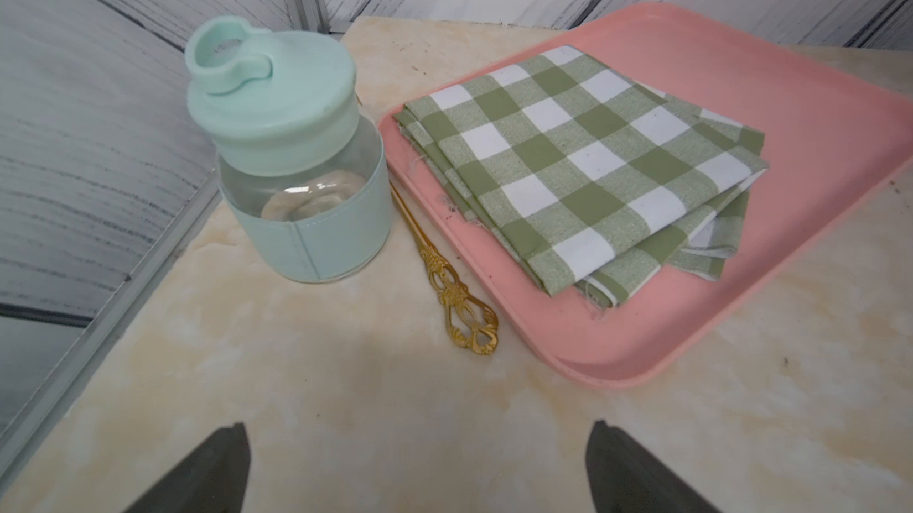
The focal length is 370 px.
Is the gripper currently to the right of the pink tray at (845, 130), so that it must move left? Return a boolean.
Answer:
False
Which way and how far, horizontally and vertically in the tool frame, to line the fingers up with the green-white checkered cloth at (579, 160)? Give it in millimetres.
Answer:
right 104, up 21
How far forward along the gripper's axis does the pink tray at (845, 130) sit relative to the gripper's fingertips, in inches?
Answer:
7.0
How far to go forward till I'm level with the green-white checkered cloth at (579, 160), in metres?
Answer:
0.154
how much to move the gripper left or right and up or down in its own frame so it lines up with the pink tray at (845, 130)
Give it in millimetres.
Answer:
right 281, up 34
